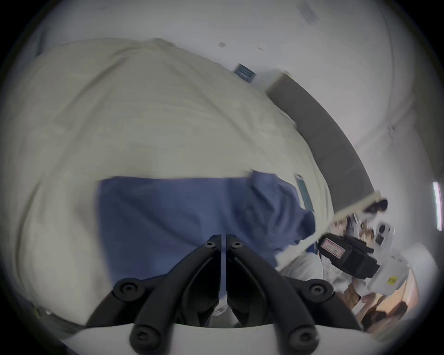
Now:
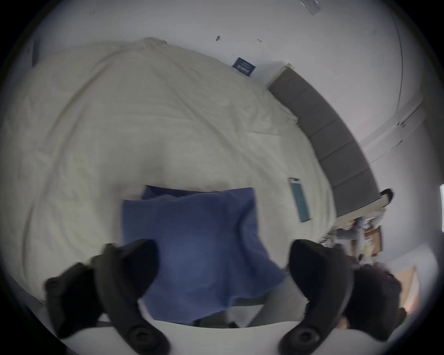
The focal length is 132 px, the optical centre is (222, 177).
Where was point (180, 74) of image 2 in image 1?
[195, 73]
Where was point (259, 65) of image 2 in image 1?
[258, 72]
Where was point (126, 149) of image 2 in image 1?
[159, 132]
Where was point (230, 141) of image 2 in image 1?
[248, 137]
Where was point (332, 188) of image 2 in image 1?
[329, 186]
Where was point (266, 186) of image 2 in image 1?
hidden
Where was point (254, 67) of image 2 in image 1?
[254, 74]
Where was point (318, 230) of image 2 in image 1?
[320, 224]
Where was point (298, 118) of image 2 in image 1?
[296, 123]
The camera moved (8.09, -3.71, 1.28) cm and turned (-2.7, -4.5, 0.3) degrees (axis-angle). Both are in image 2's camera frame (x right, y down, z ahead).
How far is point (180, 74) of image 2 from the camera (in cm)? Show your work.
Same point in image 1: (195, 73)
Lens distortion: too large to triangulate
Depth by eye ≈ 37.3 cm
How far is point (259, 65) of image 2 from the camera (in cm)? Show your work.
Same point in image 1: (258, 72)
Lens distortion: too large to triangulate
Depth by eye ≈ 80.7 cm
